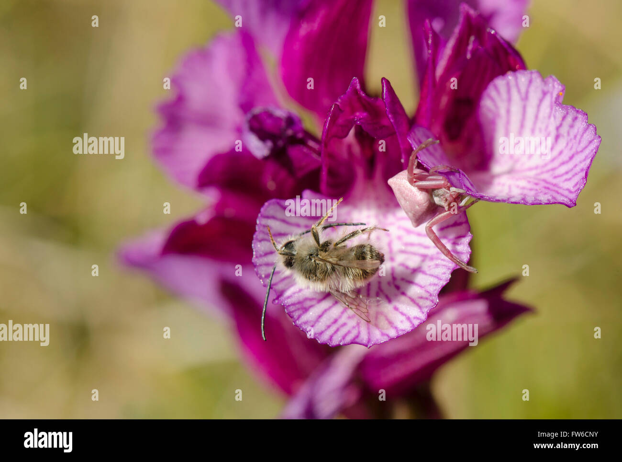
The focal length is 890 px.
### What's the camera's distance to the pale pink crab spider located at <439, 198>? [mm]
About 77mm

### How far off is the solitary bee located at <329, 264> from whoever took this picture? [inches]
About 3.1in

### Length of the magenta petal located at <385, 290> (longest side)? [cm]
About 1.9cm

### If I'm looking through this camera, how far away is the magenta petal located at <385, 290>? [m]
About 0.079m

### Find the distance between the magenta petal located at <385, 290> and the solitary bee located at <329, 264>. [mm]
About 5mm

